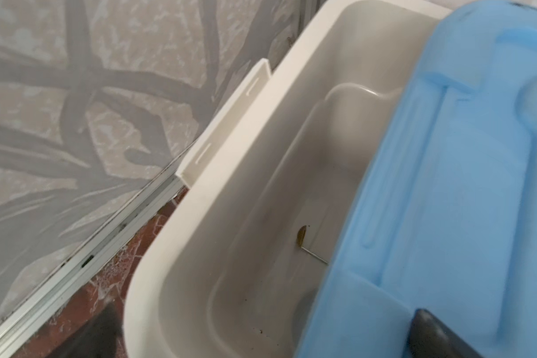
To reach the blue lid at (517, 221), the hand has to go right.
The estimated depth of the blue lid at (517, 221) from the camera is 113 mm.
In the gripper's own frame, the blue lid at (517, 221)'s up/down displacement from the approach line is 17 mm up.
